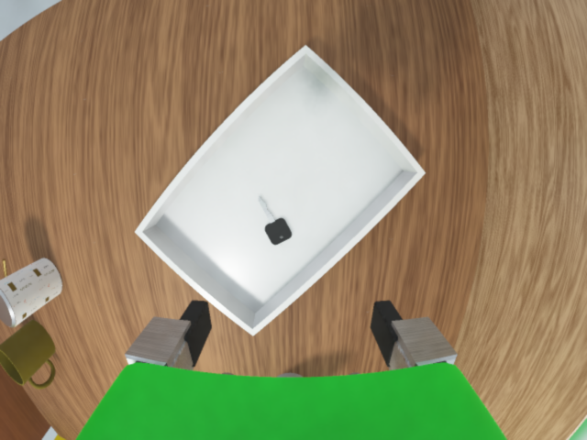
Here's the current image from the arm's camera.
what depth is the tray seen at x=300, y=181 at
Report lengths in cm. Digits only.

28.7

Any idea how far the tray seen at x=300, y=181 is from the key seen at x=275, y=226? Report lengths in cm. Digits only.

5.7

So how far away from us is the mug seen at x=33, y=352 in this picture? Report lengths in cm. Digits only.

27.5

Give me the depth of the can seen at x=28, y=291. Report lengths in cm. Digits only.

22.9

Checking: how far is pixel x=180, y=120 from the can seen at x=28, y=291? Report lengths in cm. Digits only.

32.2

what depth is pixel x=72, y=103 at
Report lengths in cm. Digits only.

25.2

Pixel x=72, y=103 and the mug seen at x=33, y=352: distance? Report lengths in cm. Digits only.

44.0

